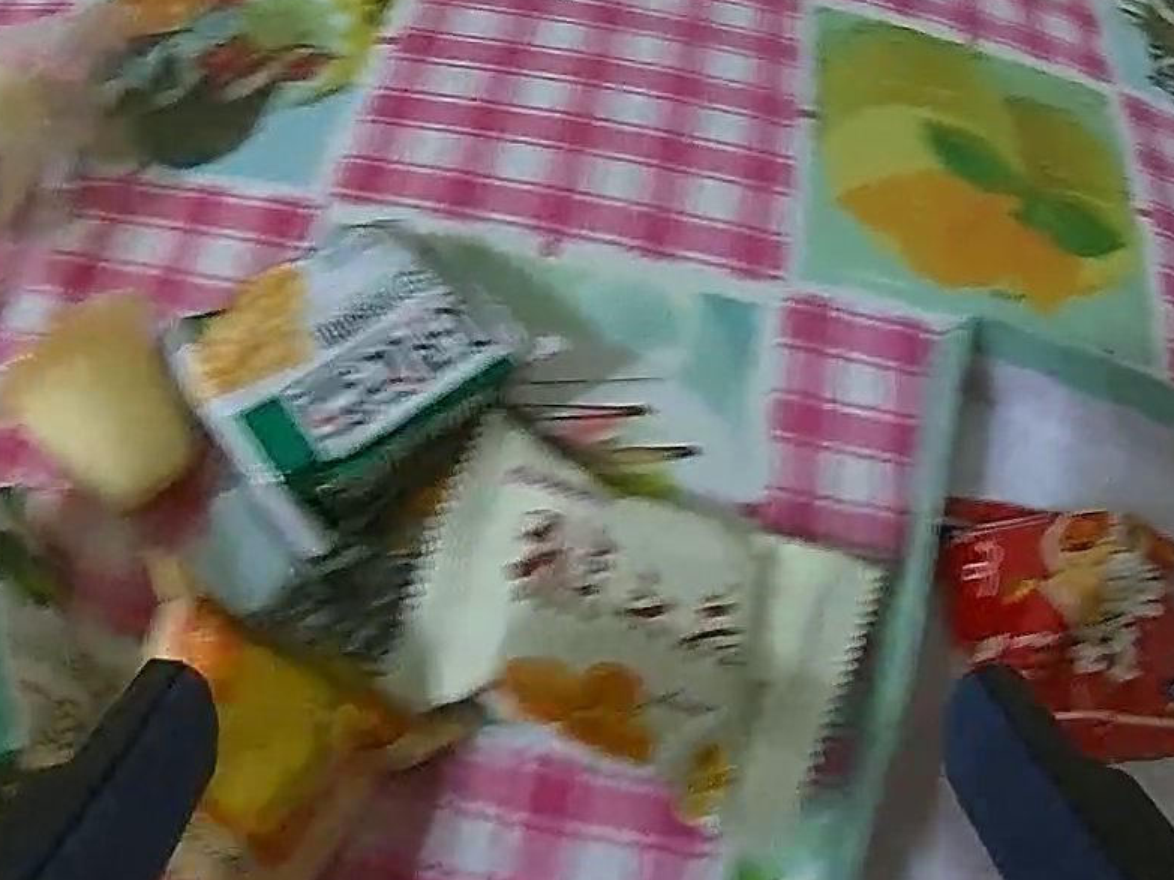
Question: Fingers open to 13 cm. Is the green packet near (341, 368) narrow enough for them?
Options: Yes | No
Answer: Yes

Question: As the camera sees it, how much left or right, up or down, and forward or back does the red-orange packet near (1066, 598) need to travel to get to the green packet near (341, 368)?
Options: left 14.3 cm, then down 4.5 cm, then forward 3.2 cm | right 14.3 cm, then up 4.5 cm, then forward 3.2 cm | left 14.3 cm, then up 4.5 cm, then forward 3.2 cm | right 14.3 cm, then down 4.5 cm, then forward 3.2 cm
Answer: left 14.3 cm, then up 4.5 cm, then forward 3.2 cm

